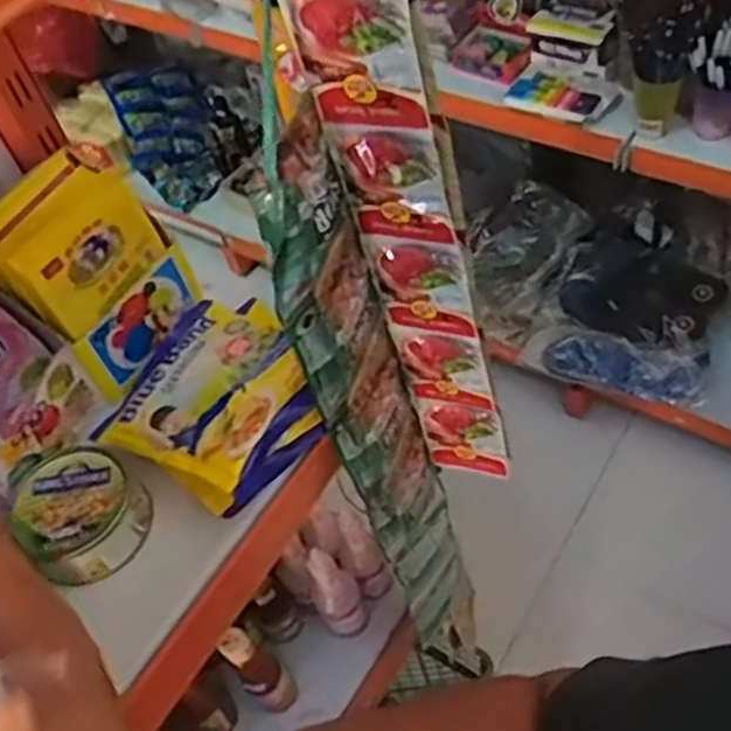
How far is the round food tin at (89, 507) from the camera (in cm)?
53.8
